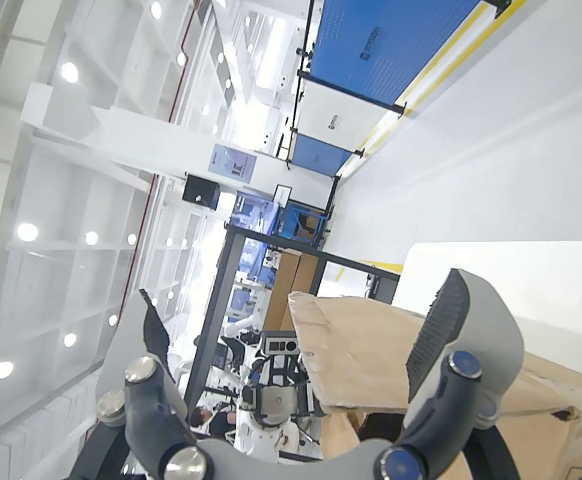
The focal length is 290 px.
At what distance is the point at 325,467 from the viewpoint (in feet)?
0.191

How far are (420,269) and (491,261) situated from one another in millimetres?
209

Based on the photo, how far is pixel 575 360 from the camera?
9.93 inches

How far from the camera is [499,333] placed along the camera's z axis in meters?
0.064

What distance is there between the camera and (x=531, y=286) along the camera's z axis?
1.080 feet

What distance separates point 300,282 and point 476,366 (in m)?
0.939

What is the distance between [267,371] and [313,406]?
0.092 metres

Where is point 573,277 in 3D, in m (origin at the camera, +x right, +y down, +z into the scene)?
(0.299, 0.040, 0.279)

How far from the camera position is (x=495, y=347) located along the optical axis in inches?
2.46

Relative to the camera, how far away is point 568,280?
0.283 metres

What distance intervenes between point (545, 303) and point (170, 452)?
0.400 metres

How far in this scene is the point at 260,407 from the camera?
39.3 cm

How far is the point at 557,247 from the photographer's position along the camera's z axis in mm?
308

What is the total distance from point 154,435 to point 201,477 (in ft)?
0.045

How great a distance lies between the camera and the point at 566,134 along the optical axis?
95.2 centimetres

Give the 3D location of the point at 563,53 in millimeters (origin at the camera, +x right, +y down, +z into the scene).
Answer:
(1086, -752, 1059)

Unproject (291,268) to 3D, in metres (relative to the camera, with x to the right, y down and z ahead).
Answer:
(-0.005, 0.110, 1.006)
